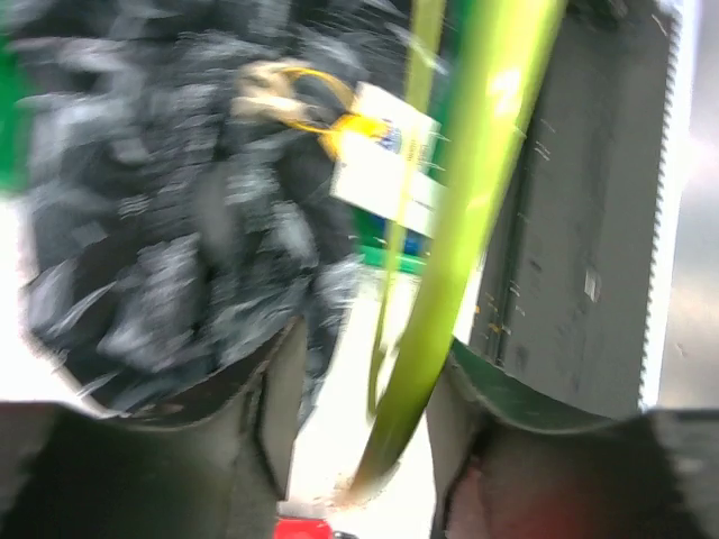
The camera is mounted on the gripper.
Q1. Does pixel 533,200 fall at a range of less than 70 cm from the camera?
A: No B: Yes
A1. B

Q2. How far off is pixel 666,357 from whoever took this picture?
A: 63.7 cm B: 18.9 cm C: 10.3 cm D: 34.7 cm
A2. D

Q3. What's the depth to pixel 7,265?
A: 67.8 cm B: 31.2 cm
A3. B

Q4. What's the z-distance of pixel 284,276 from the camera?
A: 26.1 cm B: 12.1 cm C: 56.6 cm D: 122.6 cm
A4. A

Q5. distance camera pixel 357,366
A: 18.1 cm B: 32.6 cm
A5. B

